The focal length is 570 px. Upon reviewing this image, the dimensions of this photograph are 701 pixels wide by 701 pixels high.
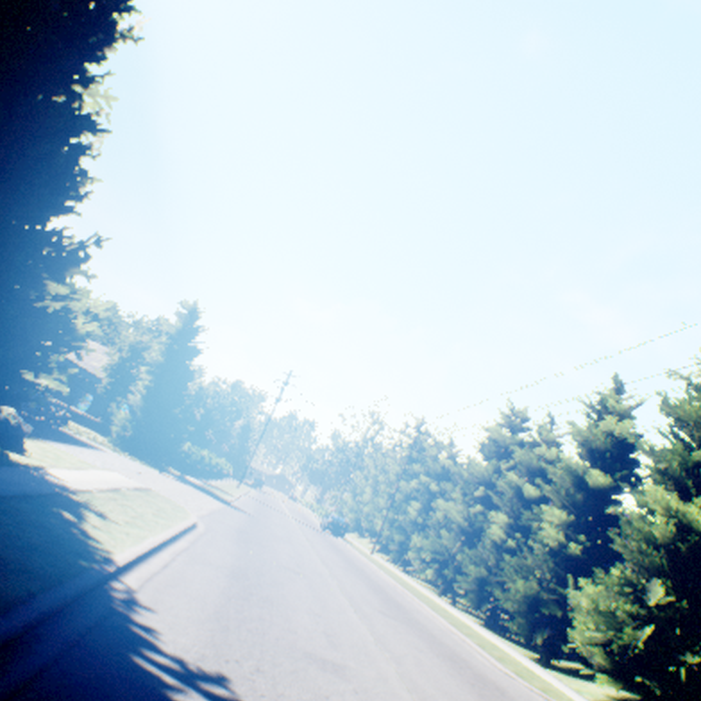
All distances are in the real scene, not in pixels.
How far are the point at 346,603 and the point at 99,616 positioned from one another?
9.53 m

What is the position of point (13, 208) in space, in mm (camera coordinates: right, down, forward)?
(-7650, -3212, 12182)

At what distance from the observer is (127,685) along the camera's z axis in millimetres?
4454

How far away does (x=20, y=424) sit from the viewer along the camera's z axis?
1362 centimetres

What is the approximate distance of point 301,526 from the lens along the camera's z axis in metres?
40.2

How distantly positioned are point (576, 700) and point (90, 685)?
51.4 feet

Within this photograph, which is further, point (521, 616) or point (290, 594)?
point (521, 616)

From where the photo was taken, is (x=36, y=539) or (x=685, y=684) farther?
(x=685, y=684)

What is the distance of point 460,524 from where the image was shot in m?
34.0

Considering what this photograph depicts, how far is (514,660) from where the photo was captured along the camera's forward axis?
59.8 ft

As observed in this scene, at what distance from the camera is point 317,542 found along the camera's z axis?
1234 inches

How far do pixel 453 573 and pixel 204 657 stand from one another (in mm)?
29137

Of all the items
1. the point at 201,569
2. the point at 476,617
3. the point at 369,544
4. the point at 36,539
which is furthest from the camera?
the point at 369,544

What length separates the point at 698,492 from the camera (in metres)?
19.0

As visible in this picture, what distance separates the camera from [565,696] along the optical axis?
51.3 ft

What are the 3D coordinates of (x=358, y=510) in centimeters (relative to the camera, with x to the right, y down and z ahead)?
(60, 1861, 6798)

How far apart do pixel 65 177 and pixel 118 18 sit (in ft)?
13.8

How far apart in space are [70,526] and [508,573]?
19.4 m

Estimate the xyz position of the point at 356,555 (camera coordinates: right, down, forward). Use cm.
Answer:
(21, 1307, 3740)

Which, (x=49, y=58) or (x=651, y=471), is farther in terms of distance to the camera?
(x=651, y=471)

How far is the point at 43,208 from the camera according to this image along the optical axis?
11720 mm

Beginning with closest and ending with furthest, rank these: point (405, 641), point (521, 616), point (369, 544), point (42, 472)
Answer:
point (42, 472), point (405, 641), point (521, 616), point (369, 544)

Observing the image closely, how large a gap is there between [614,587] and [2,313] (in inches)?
745
